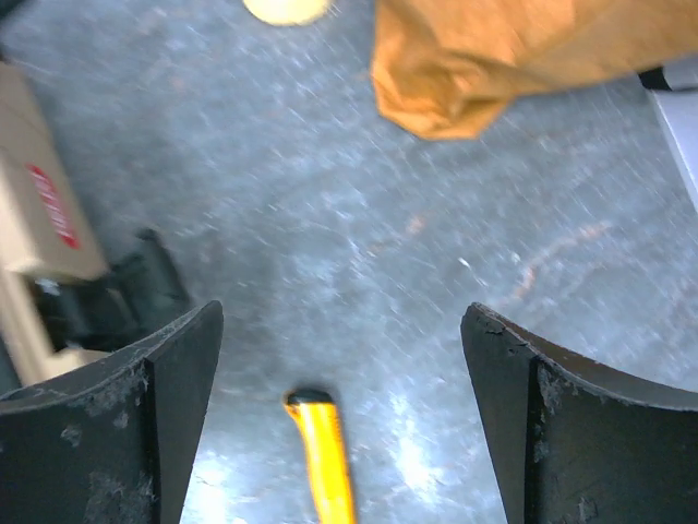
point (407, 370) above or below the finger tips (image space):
Below.
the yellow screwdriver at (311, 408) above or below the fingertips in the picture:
Below.
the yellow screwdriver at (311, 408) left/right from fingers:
2.6 cm left.
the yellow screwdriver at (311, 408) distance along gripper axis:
4.4 cm.
